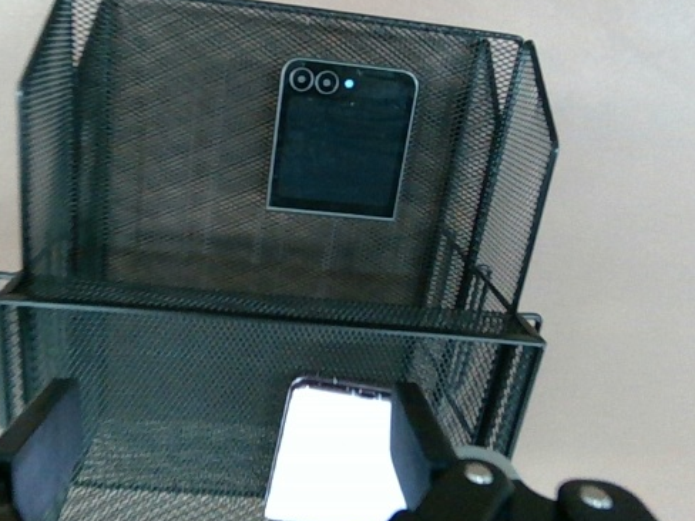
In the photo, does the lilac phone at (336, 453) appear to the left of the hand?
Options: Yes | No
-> No
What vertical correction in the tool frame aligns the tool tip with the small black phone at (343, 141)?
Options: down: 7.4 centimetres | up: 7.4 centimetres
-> up: 7.4 centimetres
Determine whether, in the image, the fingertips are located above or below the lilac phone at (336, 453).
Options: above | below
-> above
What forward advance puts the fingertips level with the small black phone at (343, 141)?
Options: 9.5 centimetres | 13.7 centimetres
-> 13.7 centimetres
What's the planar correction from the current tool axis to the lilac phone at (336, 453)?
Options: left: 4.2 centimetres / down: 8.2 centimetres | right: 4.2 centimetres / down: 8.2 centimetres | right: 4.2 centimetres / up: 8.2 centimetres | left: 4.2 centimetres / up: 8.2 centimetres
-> right: 4.2 centimetres / down: 8.2 centimetres
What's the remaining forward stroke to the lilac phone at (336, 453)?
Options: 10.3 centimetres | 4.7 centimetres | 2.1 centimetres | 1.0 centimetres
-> 10.3 centimetres
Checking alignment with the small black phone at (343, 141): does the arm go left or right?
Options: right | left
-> right
